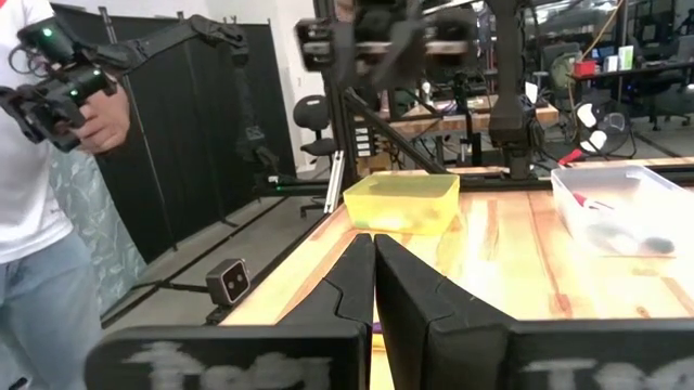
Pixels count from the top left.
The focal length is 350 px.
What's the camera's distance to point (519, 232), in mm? Approximately 536 millimetres.
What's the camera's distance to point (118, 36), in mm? Approximately 2296 millimetres.
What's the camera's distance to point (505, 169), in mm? Approximately 734 millimetres.
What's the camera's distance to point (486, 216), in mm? Approximately 606 millimetres.
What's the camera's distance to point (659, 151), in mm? Approximately 2992 millimetres.
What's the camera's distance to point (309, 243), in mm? Approximately 609 millimetres.
